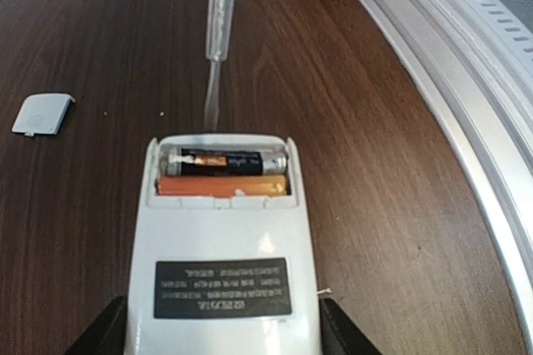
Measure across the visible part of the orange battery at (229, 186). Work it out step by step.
True span ≈ 4.2 cm
Opposite edges: (157, 187), (285, 186)
Span in the image = √((285 − 157)² + (187 − 186)²) = 128 px
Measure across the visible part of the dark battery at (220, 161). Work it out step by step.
True span ≈ 4.2 cm
Opposite edges: (167, 161), (286, 161)
Span in the image = 286 − 167 = 119 px
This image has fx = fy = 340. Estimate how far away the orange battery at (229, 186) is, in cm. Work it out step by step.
Distance from the camera = focal length × true span ÷ span in the image = 340 × 4.2 ÷ 128 = 11.2 cm
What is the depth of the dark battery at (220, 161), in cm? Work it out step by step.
Distance from the camera = focal length × true span ÷ span in the image = 340 × 4.2 ÷ 119 = 12.0 cm
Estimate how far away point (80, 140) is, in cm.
20.9
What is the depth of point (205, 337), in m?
0.077
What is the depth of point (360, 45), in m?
0.207
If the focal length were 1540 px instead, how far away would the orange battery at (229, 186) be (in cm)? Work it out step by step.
Distance from the camera = focal length × true span ÷ span in the image = 1540 × 4.2 ÷ 128 = 50.5 cm
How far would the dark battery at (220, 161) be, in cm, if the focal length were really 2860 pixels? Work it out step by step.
Distance from the camera = focal length × true span ÷ span in the image = 2860 × 4.2 ÷ 119 = 100.9 cm
